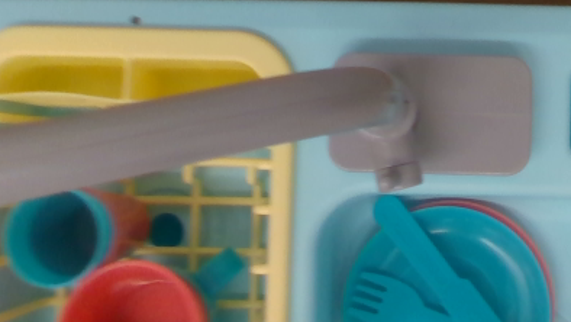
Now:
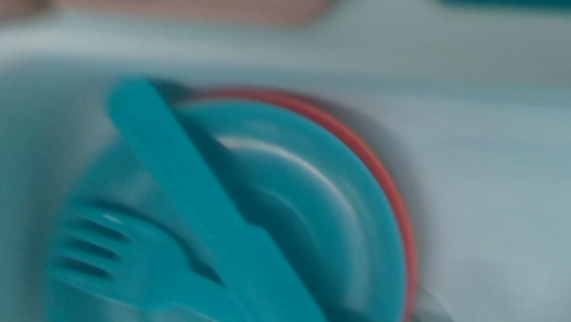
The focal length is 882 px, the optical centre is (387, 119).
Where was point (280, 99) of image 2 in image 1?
[471, 204]
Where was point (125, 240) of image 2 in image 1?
[385, 290]
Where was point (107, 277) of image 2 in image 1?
[377, 313]
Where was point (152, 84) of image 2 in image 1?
[398, 199]
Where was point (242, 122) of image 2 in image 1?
[450, 219]
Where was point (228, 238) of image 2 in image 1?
[448, 286]
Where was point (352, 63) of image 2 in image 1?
[535, 190]
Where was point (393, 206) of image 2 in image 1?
[539, 263]
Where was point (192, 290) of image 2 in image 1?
[426, 318]
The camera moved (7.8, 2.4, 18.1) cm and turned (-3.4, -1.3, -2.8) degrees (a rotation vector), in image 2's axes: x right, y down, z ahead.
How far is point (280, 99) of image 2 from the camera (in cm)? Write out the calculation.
In image 1: (471, 204)
Lens distortion: small
Corrected for the turn = (471, 204) rotated by (3.4, 1.3, 2.8) degrees = (488, 156)
Shift in x = 488 - 280 = 208 px
Pixels from centre = 488 - 387 = 101 px
Depth = (focal length * move right - pixels from centre * move ahead) / shift = (882 * 7.8 - 101 * 18.1) / 208 = (6879.6 - 1828.1) / 208 = 5051.5 / 208 = 24.3 cm
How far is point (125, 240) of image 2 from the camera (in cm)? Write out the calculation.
In image 1: (385, 290)
Lens distortion: small
Corrected for the turn = (385, 290) rotated by (3.4, 1.3, 2.8) degrees = (398, 236)
Shift in x = 398 - 125 = 273 px
Pixels from centre = 398 - 387 = 11 px
Depth = (focal length * move right - pixels from centre * move ahead) / shift = (882 * 7.8 - 11 * 18.1) / 273 = (6879.6 - 199.1) / 273 = 6680.5 / 273 = 24.5 cm
